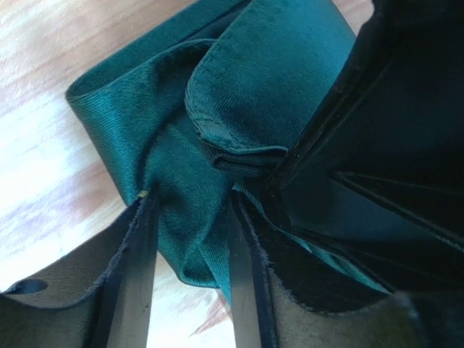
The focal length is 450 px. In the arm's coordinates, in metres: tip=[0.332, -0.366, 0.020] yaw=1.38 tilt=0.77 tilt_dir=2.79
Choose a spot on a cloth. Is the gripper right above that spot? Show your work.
Cloth: at (193, 107)
Spot straight below the gripper: (192, 204)
Offset right in the picture ≈ -0.004 m
Offset up in the picture ≈ 0.033 m
Picture right, in the arm's axes = (cos(yaw), sin(yaw)) = (cos(1.38), sin(1.38)) = (0.190, 0.982)
Picture up, in the arm's axes = (-sin(yaw), cos(yaw)) = (-0.982, 0.190)
Move = offset right × picture right + offset up × picture up = -0.004 × (0.190, 0.982) + 0.033 × (-0.982, 0.190) = (-0.033, 0.002) m
Goal = tip + move = (0.332, -0.366) + (-0.033, 0.002) = (0.299, -0.364) m
Distance to move = √((-0.033)² + 0.002²) = 0.033 m
Lined up (within 0.02 m)? 0.033 ≥ 0.02, so no
